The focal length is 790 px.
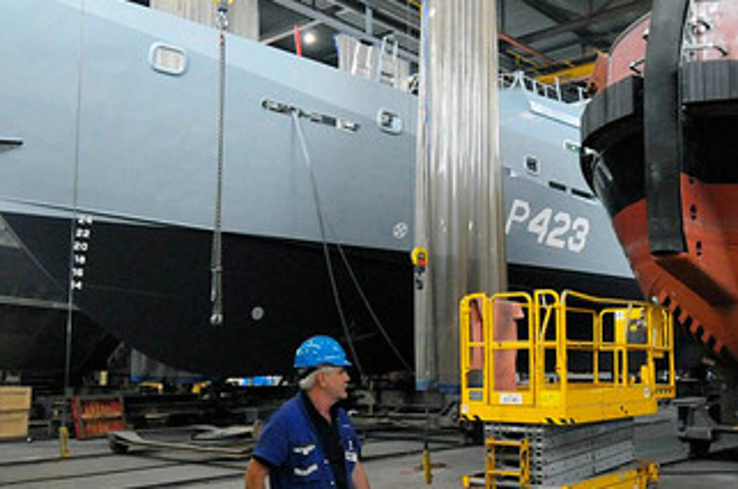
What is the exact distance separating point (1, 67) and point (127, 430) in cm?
580

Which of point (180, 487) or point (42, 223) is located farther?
point (42, 223)

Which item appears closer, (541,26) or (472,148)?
(472,148)

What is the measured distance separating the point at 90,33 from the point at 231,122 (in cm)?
180

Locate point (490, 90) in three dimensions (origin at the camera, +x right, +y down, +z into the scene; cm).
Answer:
(167, -208, 1077)

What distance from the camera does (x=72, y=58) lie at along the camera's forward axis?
8.91 meters

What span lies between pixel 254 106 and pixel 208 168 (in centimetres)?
98

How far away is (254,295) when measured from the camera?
10.4 m

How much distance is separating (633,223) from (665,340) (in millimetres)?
1145

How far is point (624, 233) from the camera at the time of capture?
7.69 metres

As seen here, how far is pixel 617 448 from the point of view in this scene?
5737 millimetres

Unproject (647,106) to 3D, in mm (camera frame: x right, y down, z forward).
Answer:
(2280, -1122, 6388)

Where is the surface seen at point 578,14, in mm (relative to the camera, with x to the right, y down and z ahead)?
(5525, -6016, 20725)

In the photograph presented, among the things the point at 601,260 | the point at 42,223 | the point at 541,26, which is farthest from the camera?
the point at 541,26

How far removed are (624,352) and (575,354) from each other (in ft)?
30.8

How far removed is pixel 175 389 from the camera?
14.8m

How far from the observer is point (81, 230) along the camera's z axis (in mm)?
9196

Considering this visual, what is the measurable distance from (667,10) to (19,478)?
297 inches

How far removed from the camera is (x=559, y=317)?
540 cm

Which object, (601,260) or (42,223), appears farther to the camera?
(601,260)

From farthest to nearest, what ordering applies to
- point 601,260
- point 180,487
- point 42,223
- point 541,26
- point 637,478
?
point 541,26, point 601,260, point 42,223, point 180,487, point 637,478

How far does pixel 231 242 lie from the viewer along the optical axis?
10065mm

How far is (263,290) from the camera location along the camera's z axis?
411 inches
